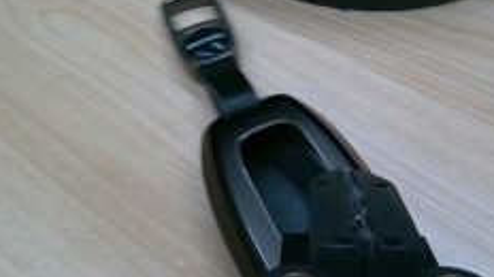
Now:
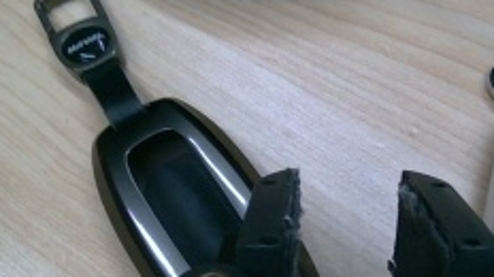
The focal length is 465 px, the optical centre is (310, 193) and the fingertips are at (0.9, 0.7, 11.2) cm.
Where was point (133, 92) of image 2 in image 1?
[249, 86]
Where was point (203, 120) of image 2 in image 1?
[319, 117]
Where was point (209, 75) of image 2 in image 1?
[324, 81]
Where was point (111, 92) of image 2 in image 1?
[226, 87]
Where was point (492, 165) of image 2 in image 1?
out of view
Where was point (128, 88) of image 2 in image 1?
[244, 83]
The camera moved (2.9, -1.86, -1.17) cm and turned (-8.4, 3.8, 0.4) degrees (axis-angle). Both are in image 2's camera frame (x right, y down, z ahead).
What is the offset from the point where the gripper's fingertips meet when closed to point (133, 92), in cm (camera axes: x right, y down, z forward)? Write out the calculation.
Same point in image 1: (249, 86)
Lens distortion: small
Without the rotation = (249, 86) rotated by (8.4, -3.8, -0.4) degrees = (213, 10)
Disparity in y = 10 - 92 = -82 px
Pixels from centre = 10 - 193 = -183 px
Depth = (focal length * move down - pixels from centre * move ahead) / disparity = (465 * (-1.86) - (-183) * (-1.17)) / (-82) = (-864.9 - 214.11) / (-82) = -1079.01 / (-82) = 13.2 cm
Right of the camera = (x - centre x) * depth / focal length = (133 - 310) * 13.2 / 465 = -5.0 cm
Down from the camera = (y - centre y) * depth / focal length = (92 - 193) * 13.2 / 465 = -2.9 cm
From the fingertips = (right, down, depth) - fingertips = (-5.0, -2.9, 13.2) - (0.9, 0.7, 11.2) = (-5.9, -3.6, 2.0) cm
Between the fingers? no
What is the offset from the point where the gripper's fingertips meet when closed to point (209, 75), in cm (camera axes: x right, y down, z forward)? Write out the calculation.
Same point in image 1: (324, 81)
Lens distortion: small
Without the rotation = (324, 81) rotated by (8.4, -3.8, -0.4) degrees = (292, 6)
Disparity in x = 292 - 209 = 83 px
Pixels from centre = 292 - 310 = -18 px
Depth = (focal length * move right - pixels from centre * move ahead) / disparity = (465 * 2.9 - (-18) * (-1.17)) / 83 = (1348.5 - 21.06) / 83 = 1327.44 / 83 = 16.0 cm
Right of the camera = (x - centre x) * depth / focal length = (209 - 310) * 16.0 / 465 = -3.5 cm
Down from the camera = (y - centre y) * depth / focal length = (75 - 193) * 16.0 / 465 = -4.1 cm
From the fingertips = (right, down, depth) - fingertips = (-3.5, -4.1, 16.0) - (0.9, 0.7, 11.2) = (-4.4, -4.8, 4.8) cm
Between the fingers? no
